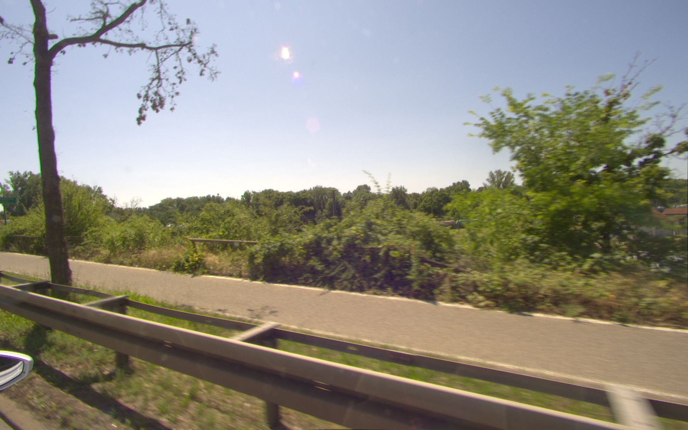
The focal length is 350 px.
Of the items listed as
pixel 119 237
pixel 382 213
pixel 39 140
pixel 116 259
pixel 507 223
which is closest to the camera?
pixel 39 140

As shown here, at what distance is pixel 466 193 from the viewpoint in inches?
265

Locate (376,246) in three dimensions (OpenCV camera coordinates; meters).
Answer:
(0.57, 0.43, 6.22)

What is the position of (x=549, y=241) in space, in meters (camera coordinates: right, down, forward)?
(3.95, 0.36, 6.77)

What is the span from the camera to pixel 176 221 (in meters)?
11.8

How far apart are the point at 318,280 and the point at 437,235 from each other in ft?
7.68

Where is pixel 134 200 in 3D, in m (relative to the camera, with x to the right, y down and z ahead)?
(-14.59, -1.39, 24.47)

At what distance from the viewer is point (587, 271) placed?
5.19 m

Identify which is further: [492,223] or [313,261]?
[492,223]

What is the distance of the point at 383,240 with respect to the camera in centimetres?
628

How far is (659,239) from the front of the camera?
7.83 metres

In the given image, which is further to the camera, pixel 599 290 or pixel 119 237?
pixel 119 237

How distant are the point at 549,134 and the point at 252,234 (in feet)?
25.9

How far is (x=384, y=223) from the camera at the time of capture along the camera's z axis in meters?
7.13

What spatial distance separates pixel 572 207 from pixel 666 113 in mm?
3787

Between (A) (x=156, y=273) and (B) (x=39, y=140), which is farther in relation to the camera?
(A) (x=156, y=273)

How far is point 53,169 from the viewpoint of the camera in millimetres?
5463

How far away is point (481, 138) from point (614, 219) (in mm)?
3793

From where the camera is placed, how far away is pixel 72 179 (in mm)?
13760

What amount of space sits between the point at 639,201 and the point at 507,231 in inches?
99.2

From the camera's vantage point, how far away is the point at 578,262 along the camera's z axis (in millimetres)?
5654

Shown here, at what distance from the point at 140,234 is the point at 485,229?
9796 mm

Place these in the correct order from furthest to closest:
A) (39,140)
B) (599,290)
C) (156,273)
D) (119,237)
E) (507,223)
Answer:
(119,237) → (156,273) → (507,223) → (39,140) → (599,290)
